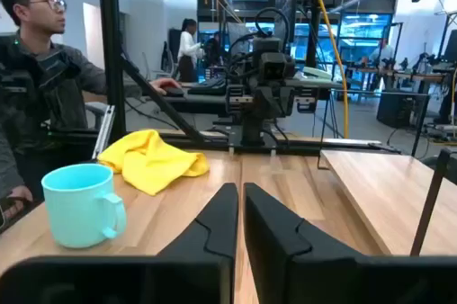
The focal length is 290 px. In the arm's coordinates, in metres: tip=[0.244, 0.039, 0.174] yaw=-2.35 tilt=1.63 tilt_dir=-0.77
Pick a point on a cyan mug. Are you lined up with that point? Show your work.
Cyan mug: pixel (85, 205)
Where the gripper would land, going straight down: below the image
Gap right in the image ≈ -0.164 m
Gap up in the image ≈ 0.213 m
Image right, in the arm's axes = (cos(yaw), sin(yaw)) = (cos(-2.35), sin(-2.35)) = (-0.703, -0.711)
Image up, in the arm's axes = (-sin(yaw), cos(yaw)) = (0.711, -0.703)
Move = gap right × image right + gap up × image up = -0.164 × (-0.703, -0.711) + 0.213 × (0.711, -0.703) = (0.267, -0.033) m
New position = tip + move = (0.244, 0.039) + (0.267, -0.033) = (0.511, 0.006) m
Length of the move = √(0.267² + (-0.033)²) = 0.269 m
Lined up (within 0.02 m)? 0.269 ≥ 0.02, so no
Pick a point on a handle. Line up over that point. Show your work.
Handle: pixel (111, 232)
Where the gripper would land, going straight down: below the image
Gap right in the image ≈ -0.137 m
Gap up in the image ≈ 0.218 m
Image right, in the arm's axes = (cos(yaw), sin(yaw)) = (cos(-2.35), sin(-2.35)) = (-0.703, -0.711)
Image up, in the arm's axes = (-sin(yaw), cos(yaw)) = (0.711, -0.703)
Move = gap right × image right + gap up × image up = -0.137 × (-0.703, -0.711) + 0.218 × (0.711, -0.703) = (0.251, -0.056) m
New position = tip + move = (0.244, 0.039) + (0.251, -0.056) = (0.495, -0.017) m
Length of the move = √(0.251² + (-0.056)²) = 0.257 m
Lined up already (within 0.02 m)? 0.257 ≥ 0.02, so no
